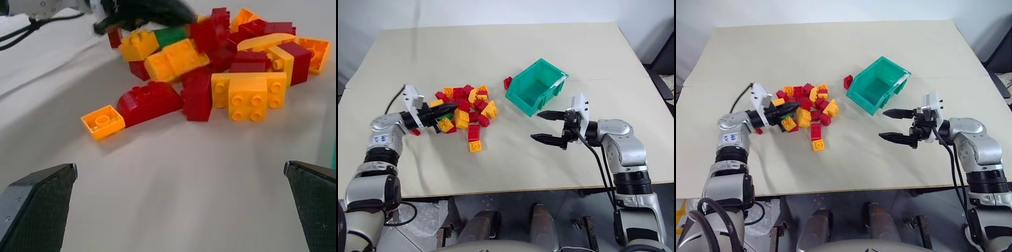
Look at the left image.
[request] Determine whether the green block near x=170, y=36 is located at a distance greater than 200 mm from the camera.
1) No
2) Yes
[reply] 2) Yes
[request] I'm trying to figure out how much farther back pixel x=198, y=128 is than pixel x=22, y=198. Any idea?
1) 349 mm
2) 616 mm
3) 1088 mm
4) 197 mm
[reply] 4) 197 mm
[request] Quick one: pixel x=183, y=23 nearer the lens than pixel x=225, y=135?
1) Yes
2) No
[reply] 2) No
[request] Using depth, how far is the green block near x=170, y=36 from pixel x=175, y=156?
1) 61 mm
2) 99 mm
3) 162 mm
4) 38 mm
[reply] 3) 162 mm
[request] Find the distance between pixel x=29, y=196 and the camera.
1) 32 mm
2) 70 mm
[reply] 2) 70 mm
